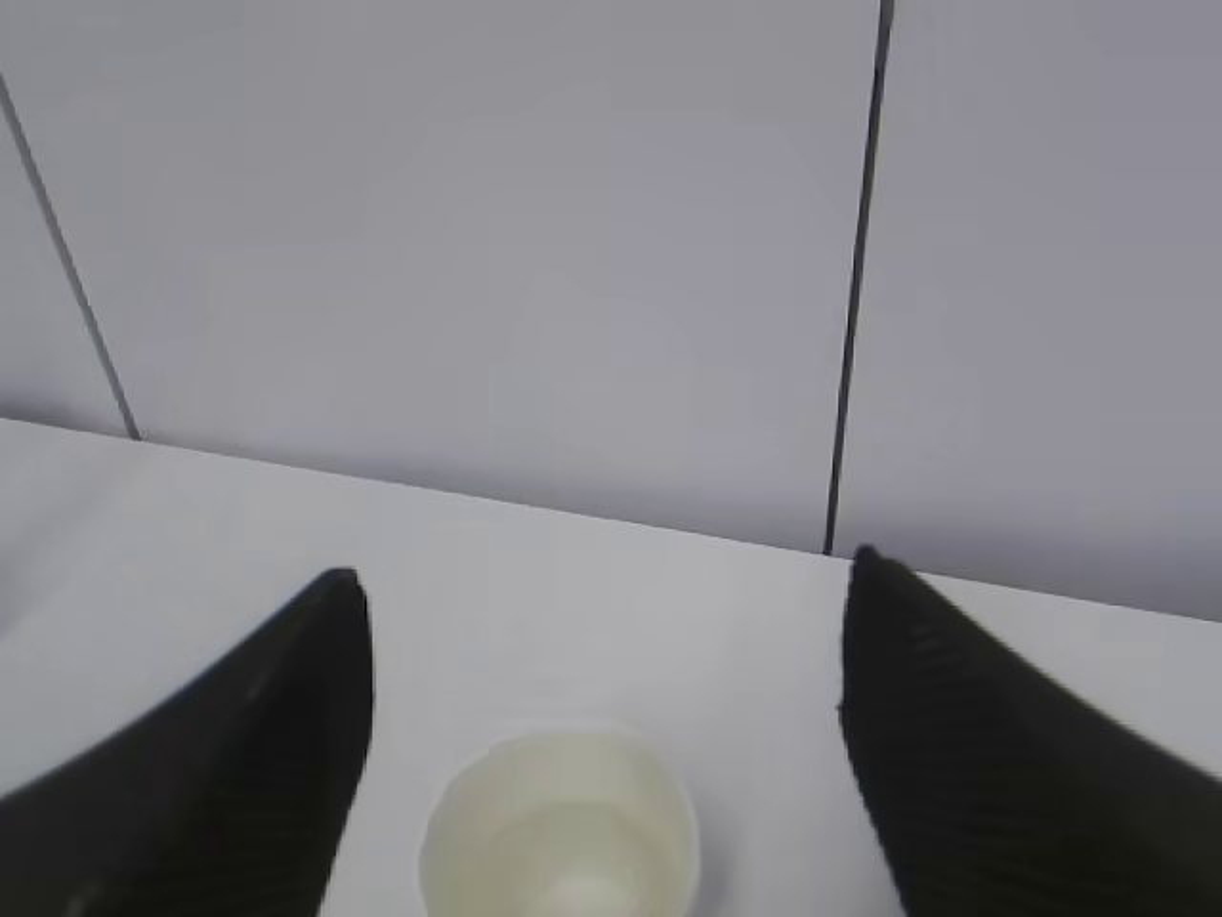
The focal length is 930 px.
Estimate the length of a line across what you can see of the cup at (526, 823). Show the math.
Physical size ~ 7.2 cm
Endpoints: (428, 823), (695, 823)
Apparent size = 695 - 428 = 267 px
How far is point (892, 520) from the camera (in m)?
0.446
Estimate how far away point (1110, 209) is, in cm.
34.3
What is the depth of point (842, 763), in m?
0.354
